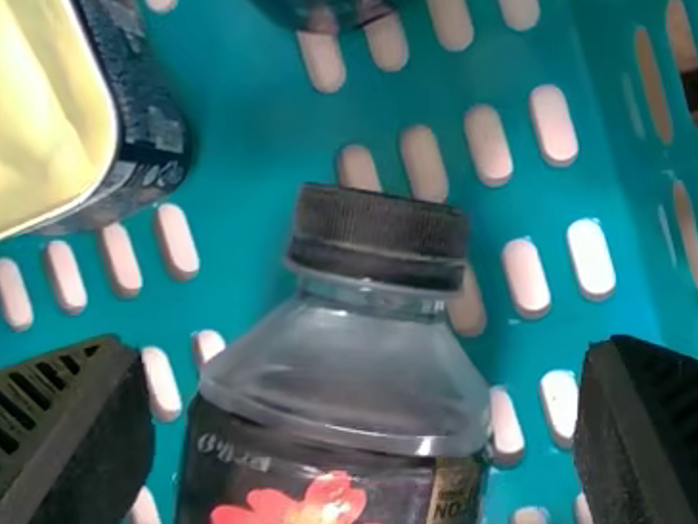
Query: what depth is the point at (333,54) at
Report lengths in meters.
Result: 0.205 meters.
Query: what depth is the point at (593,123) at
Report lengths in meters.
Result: 0.193 meters.
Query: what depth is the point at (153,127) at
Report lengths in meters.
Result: 0.187 meters.
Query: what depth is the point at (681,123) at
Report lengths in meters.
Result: 0.148 meters.
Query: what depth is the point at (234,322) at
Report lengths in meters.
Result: 0.216 meters.
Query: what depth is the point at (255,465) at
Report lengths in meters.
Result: 0.145 meters.
